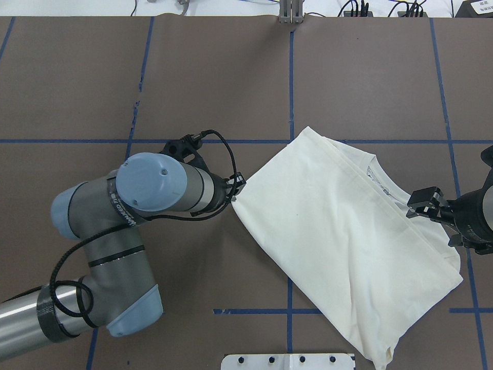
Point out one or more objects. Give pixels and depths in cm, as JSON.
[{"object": "aluminium frame post", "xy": [290, 11], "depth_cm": 99.5}, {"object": "black labelled box", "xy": [471, 8], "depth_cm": 111.8}]
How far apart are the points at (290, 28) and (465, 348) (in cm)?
90.8
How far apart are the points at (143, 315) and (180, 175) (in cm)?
19.8
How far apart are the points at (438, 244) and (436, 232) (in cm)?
3.0
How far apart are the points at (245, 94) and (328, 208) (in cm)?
37.5
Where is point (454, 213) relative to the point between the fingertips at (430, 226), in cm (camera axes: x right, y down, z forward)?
-0.9, -3.3, -11.8
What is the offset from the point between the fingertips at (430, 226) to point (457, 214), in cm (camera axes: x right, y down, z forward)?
-0.8, -3.2, -12.9
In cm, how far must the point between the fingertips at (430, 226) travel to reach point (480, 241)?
13.9
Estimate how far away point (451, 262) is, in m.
0.788
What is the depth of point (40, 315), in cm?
46.1
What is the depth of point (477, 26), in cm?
103.0
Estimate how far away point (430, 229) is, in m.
0.817
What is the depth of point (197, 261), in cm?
79.2
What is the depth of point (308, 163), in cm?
86.0
